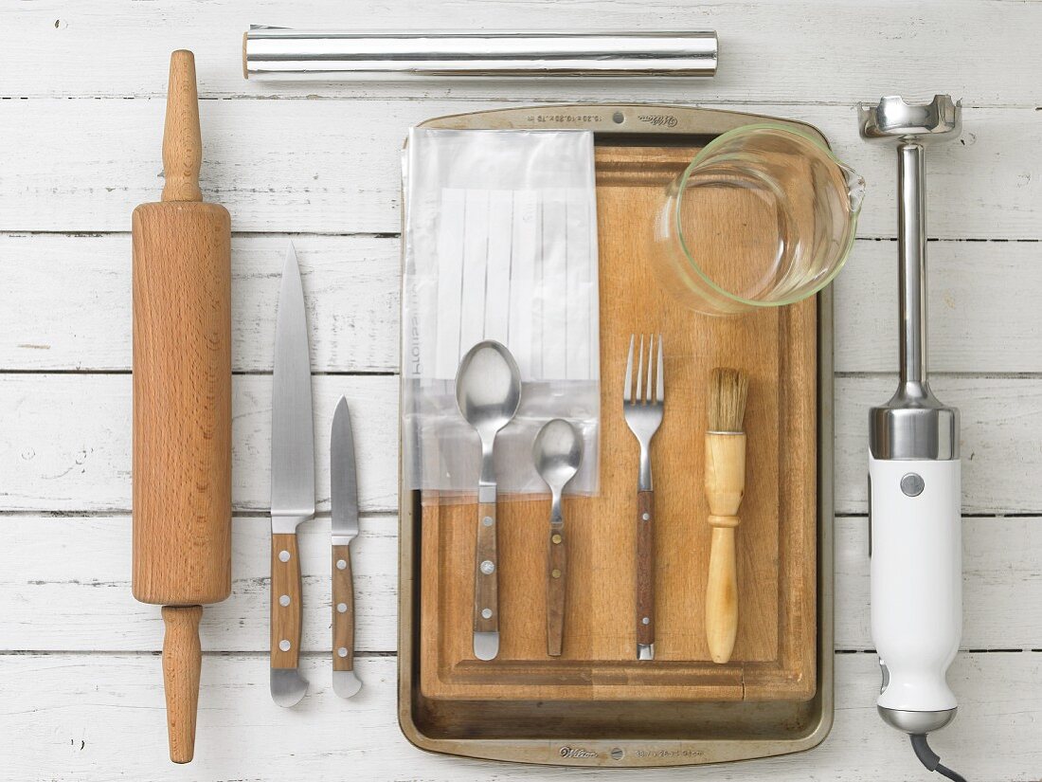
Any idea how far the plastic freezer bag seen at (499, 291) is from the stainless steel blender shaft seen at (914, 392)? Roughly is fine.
Straight-line distance, the plastic freezer bag seen at (499, 291) to the stainless steel blender shaft seen at (914, 392): 262 mm.

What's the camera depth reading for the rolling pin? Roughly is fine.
The estimated depth of the rolling pin from the camera is 715 mm.

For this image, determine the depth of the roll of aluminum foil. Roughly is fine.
Along the camera's viewing axis, the roll of aluminum foil is 735 mm out.

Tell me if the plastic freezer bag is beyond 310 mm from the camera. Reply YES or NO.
YES.

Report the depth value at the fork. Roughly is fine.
Along the camera's viewing axis, the fork is 731 mm out.

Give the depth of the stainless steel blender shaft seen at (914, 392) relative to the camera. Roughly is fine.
The stainless steel blender shaft seen at (914, 392) appears at a camera distance of 711 mm.

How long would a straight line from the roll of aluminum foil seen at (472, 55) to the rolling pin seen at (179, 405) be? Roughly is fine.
Measured point to point, the roll of aluminum foil seen at (472, 55) and the rolling pin seen at (179, 405) are 285 mm apart.

